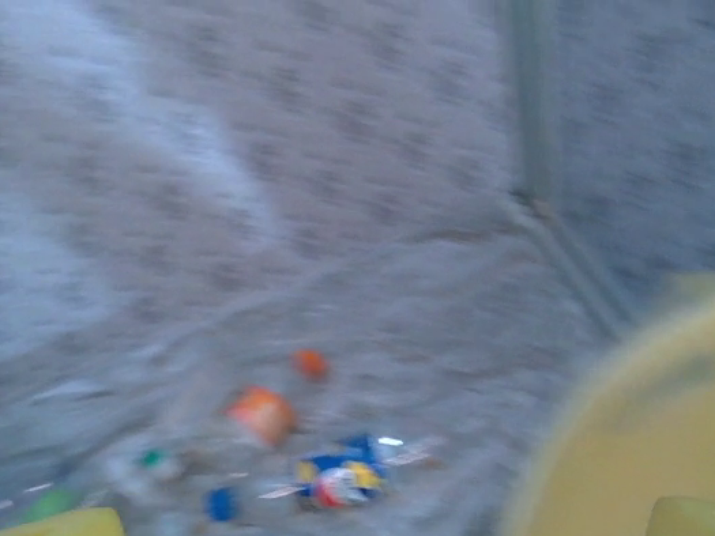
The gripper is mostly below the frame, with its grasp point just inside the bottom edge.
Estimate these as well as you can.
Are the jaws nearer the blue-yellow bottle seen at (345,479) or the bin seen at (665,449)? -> The bin.
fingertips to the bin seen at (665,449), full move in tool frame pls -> 4.8 inches to the right, 2.9 inches down, 4.5 inches forward.
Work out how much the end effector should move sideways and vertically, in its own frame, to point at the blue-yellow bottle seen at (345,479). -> 1.2 inches to the left, 9.6 inches down.
